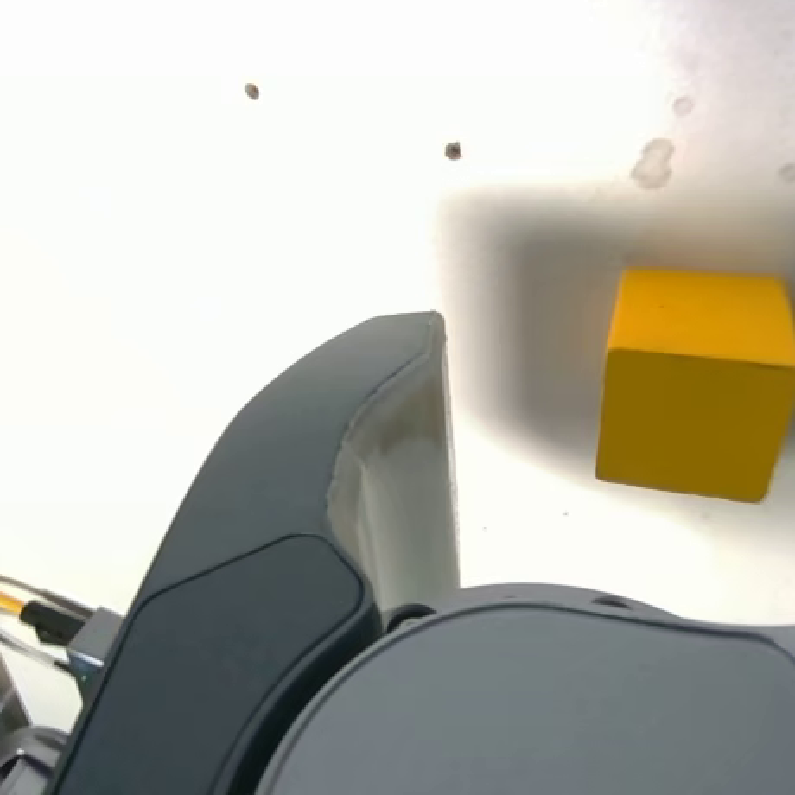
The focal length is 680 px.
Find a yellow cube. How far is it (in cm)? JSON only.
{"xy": [705, 363], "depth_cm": 14.0}
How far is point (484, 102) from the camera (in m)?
0.165
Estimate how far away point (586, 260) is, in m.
0.181
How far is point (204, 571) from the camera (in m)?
0.072
